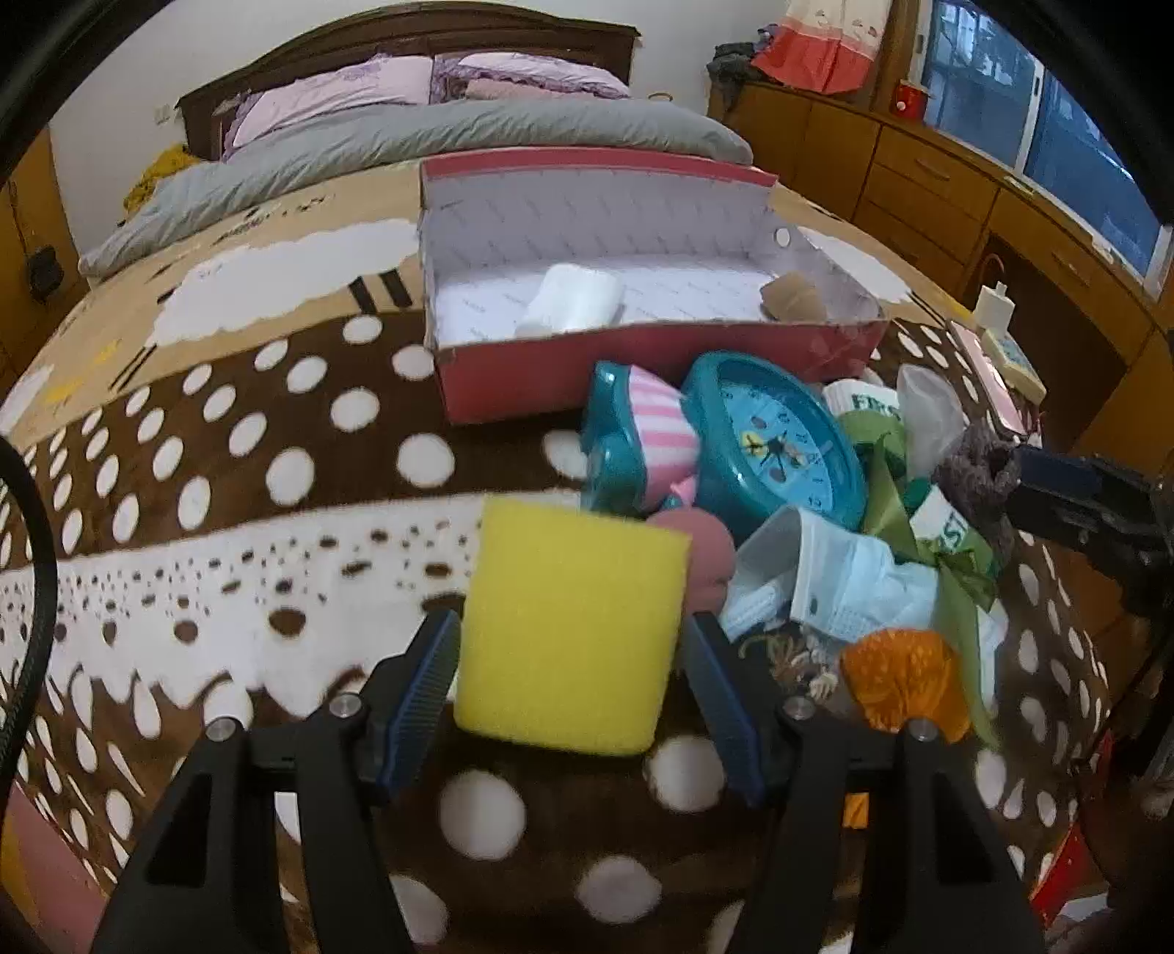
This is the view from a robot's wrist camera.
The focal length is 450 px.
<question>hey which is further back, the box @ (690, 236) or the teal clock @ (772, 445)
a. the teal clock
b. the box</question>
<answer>b</answer>
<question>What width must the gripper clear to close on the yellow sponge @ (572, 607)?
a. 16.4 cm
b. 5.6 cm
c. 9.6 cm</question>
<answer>b</answer>
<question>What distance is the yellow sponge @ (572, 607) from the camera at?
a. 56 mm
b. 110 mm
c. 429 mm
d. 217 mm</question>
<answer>b</answer>
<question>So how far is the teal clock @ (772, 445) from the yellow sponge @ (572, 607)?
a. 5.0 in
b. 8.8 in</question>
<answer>a</answer>
